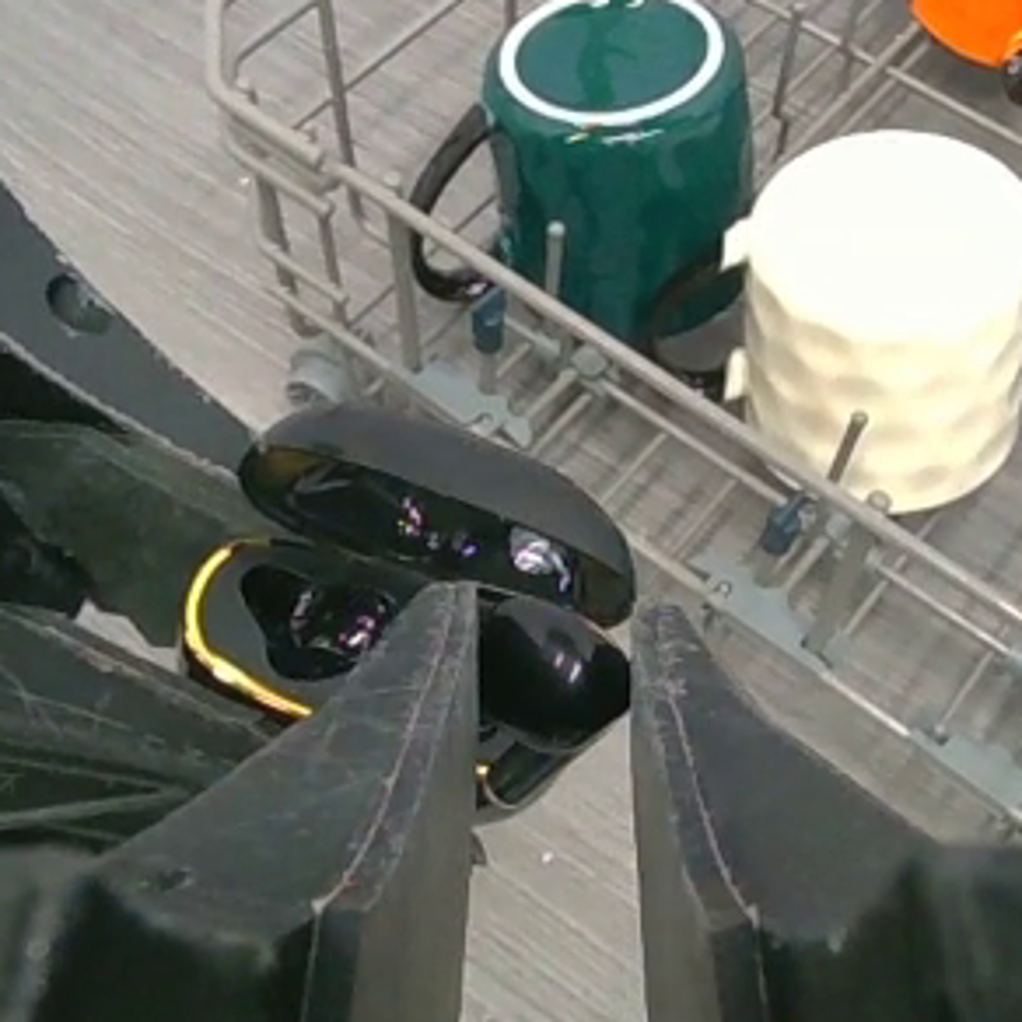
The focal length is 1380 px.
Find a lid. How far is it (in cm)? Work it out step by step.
Pixel: (435, 498)
Edge pixels: (255, 441), (631, 566)
Apparent size = √((631 - 255)² + (566 - 441)²) = 396 px
Real size ≈ 5.0 cm
Depth = focal length · real size / apparent size = 1380 · 5.0 / 396 = 17.4 cm
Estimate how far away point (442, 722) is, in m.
0.108
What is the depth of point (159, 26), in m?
0.584
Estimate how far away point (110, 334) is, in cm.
18.0
